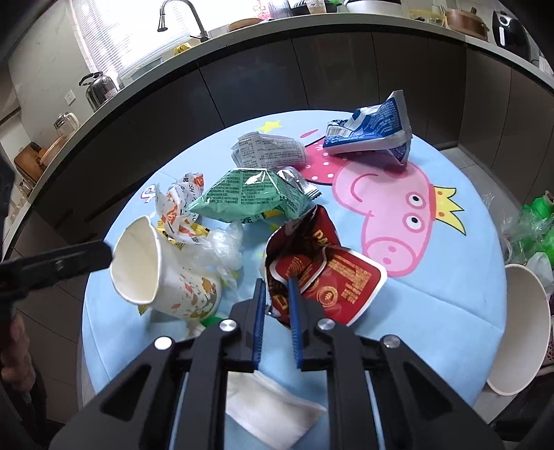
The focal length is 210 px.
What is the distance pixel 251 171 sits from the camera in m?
0.178

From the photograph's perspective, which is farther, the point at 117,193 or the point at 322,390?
the point at 117,193

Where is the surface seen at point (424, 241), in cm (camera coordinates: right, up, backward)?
(12.5, -0.9, -15.0)

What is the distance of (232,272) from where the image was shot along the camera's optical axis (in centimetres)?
17.1

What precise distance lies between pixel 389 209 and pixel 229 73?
730mm

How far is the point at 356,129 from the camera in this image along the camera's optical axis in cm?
22.4

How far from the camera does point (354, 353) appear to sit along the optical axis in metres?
0.060

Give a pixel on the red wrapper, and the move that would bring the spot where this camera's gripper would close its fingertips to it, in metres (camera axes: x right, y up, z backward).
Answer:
(329, 277), offset (0.034, 0.005, -0.009)

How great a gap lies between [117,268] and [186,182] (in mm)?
135

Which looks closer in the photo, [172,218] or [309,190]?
[172,218]

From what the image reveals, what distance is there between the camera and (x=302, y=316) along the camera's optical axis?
0.282ft

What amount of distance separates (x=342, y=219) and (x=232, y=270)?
10.8cm

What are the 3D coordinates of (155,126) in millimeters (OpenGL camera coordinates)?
(-482, 412, -664)

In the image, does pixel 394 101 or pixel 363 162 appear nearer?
pixel 394 101

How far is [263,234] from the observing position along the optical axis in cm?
20.4

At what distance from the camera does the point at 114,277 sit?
0.365 ft

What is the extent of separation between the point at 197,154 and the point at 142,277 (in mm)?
299

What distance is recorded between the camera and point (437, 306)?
116 mm
